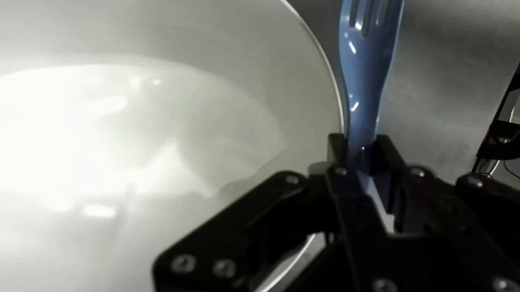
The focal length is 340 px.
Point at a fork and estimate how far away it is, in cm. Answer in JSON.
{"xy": [367, 36], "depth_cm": 15.2}
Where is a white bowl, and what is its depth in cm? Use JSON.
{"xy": [148, 160], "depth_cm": 21.5}
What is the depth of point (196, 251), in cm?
8.7
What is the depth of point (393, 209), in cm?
14.1
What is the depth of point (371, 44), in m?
0.15
